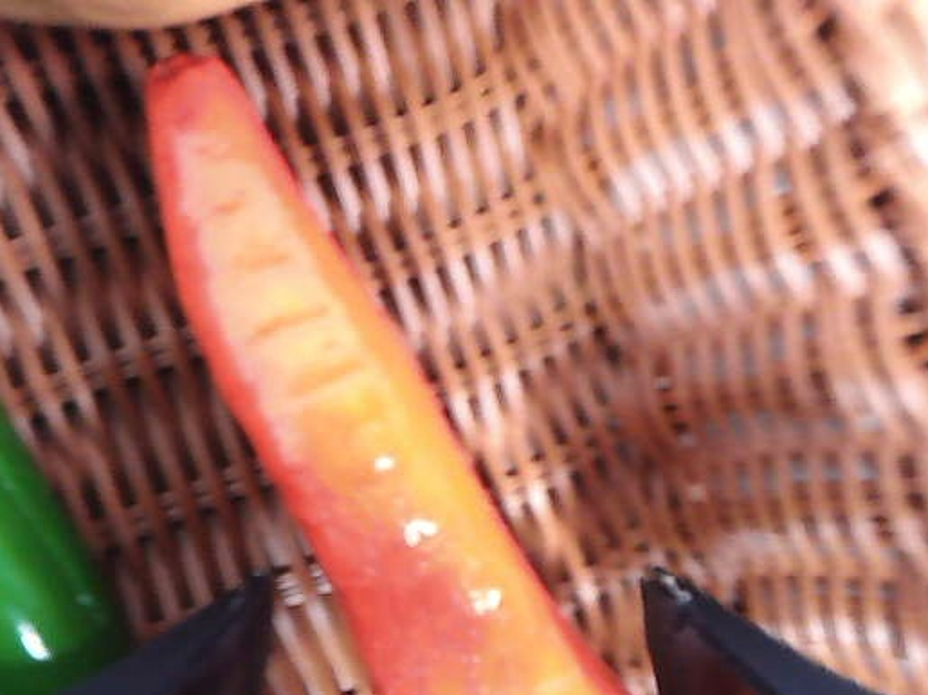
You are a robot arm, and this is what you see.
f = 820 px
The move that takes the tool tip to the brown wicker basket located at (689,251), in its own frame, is 0.036 m to the right, 0.052 m up and 0.028 m forward.
